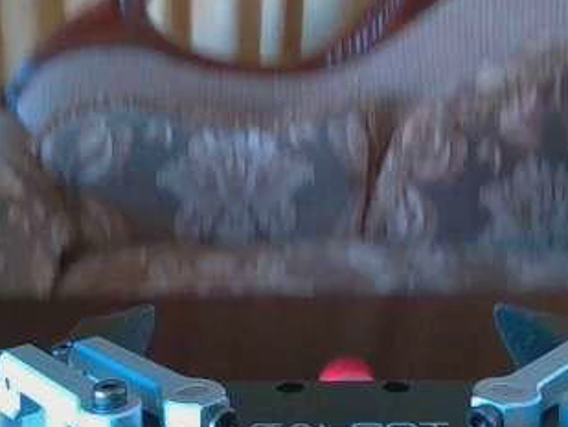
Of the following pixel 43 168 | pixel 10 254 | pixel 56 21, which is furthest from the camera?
pixel 56 21

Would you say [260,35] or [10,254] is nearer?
[10,254]

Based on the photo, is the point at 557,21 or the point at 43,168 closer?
the point at 43,168

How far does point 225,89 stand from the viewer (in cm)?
163.3

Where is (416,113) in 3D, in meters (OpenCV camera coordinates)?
(0.286, -0.218, 1.555)

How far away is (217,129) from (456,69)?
573mm

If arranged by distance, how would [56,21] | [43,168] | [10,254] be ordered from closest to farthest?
[10,254] → [43,168] → [56,21]

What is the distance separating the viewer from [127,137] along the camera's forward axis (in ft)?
4.69

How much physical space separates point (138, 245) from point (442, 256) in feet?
2.02

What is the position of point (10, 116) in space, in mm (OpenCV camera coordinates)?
(-608, -215, 1596)

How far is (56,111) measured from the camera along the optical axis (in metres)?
1.48

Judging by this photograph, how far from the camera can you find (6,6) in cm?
208.8

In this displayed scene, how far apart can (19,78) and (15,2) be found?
60.0cm

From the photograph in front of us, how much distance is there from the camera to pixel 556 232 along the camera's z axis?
5.062 ft

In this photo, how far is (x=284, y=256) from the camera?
144.6cm

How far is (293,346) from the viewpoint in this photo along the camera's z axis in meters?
0.51

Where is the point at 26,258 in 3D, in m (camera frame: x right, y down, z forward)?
(-0.429, 0.073, 1.218)

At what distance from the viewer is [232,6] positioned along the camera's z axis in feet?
7.00

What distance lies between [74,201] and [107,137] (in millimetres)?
142

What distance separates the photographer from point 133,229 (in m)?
1.46

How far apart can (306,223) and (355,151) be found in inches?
7.45

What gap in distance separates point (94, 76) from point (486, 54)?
0.88 metres

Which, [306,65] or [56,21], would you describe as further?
[56,21]
